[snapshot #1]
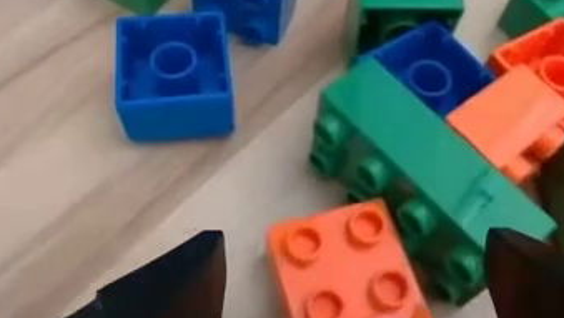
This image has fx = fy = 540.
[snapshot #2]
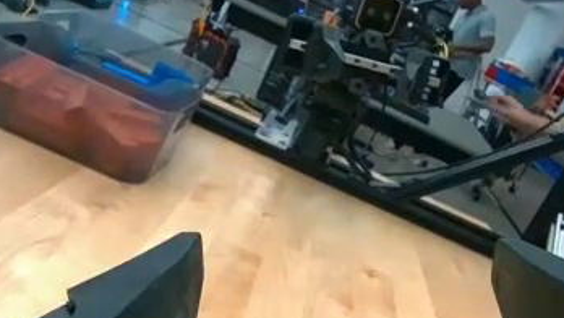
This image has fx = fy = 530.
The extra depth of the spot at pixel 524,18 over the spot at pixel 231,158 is 426cm.
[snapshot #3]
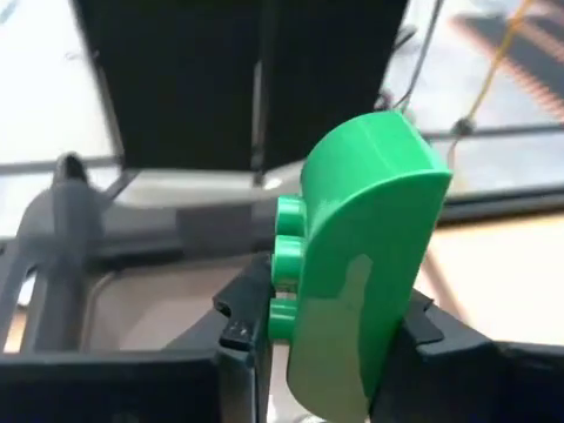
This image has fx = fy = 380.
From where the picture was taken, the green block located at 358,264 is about 6cm away.
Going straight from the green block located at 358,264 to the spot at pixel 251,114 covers 131cm.
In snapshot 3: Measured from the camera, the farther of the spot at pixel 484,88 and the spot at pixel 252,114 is the spot at pixel 484,88.
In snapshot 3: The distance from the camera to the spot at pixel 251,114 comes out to 132cm.
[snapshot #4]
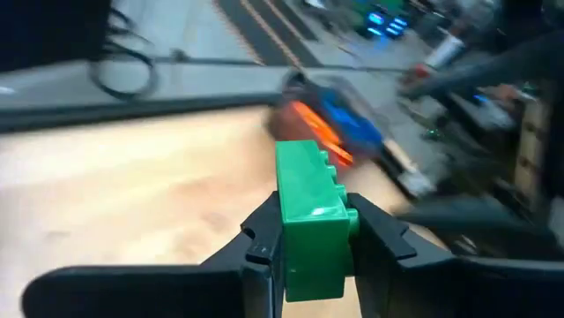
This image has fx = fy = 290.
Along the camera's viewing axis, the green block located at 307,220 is 8cm out.
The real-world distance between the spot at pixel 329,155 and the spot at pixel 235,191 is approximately 17cm.
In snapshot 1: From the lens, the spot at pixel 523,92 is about 14cm away.
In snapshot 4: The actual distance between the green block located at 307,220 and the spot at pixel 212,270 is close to 5cm.
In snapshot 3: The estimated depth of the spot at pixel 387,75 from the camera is 216cm.
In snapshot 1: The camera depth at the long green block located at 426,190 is 13cm.
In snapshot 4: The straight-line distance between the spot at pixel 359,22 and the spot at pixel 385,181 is 470cm.
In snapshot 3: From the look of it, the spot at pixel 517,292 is 27cm from the camera.
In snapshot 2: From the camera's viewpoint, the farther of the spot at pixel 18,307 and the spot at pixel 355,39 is the spot at pixel 355,39.
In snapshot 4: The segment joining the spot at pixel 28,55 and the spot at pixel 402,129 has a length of 313cm.
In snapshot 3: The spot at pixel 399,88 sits 207cm from the camera.
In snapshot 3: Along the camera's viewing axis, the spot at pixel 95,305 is 24cm out.
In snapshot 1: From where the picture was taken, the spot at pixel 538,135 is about 14cm away.
